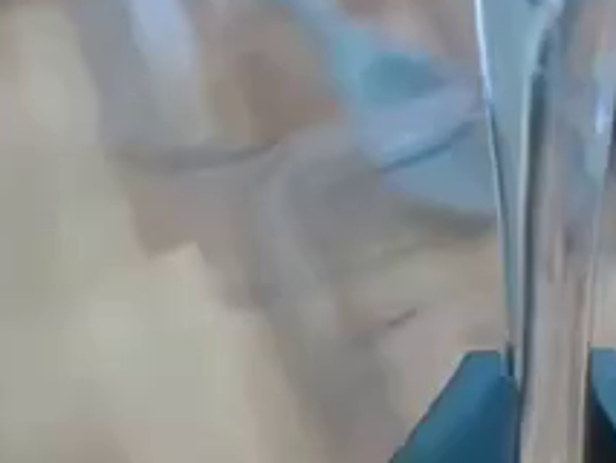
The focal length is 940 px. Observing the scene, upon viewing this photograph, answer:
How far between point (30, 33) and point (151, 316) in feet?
0.60

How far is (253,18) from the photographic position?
49.1 cm

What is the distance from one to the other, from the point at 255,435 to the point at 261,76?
184 millimetres

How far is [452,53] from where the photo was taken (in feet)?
1.51

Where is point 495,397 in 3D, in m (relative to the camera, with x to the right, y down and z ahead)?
(0.018, 0.016, 0.090)

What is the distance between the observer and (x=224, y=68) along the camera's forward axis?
1.556 feet

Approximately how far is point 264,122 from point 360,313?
0.372 ft

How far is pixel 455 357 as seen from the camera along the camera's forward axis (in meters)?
0.37

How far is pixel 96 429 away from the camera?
1.234ft

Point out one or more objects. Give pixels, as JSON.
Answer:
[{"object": "clear handle", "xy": [536, 73]}]

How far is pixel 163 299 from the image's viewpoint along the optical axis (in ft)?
1.33

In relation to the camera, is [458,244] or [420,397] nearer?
[420,397]

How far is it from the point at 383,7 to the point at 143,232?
16.9 centimetres

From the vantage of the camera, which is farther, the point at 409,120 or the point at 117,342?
the point at 409,120

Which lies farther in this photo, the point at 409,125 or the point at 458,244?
the point at 409,125

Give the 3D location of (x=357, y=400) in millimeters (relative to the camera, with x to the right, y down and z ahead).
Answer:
(20, 66, 367)

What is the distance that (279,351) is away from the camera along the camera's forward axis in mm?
384

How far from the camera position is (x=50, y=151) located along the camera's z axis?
45.7 cm
